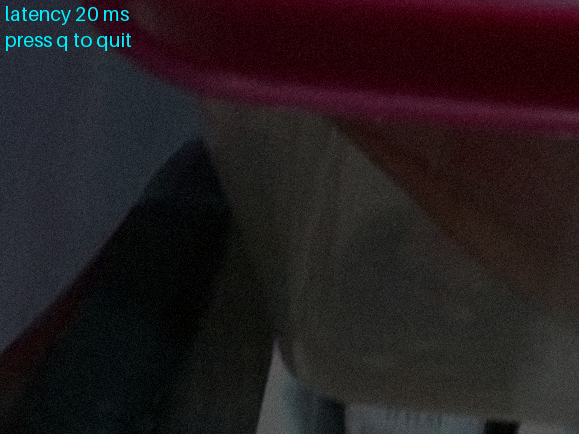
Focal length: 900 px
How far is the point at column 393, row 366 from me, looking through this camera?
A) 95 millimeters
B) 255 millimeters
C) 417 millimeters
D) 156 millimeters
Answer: A) 95 millimeters
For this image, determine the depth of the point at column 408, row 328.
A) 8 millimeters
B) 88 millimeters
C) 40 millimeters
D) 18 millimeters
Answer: B) 88 millimeters
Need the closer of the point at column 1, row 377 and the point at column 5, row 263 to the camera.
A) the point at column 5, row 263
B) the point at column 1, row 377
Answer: B) the point at column 1, row 377
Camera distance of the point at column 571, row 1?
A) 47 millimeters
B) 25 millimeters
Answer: A) 47 millimeters
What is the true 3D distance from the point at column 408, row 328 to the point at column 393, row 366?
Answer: 9 millimeters.
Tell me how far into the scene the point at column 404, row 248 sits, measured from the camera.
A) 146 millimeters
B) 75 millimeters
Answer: B) 75 millimeters
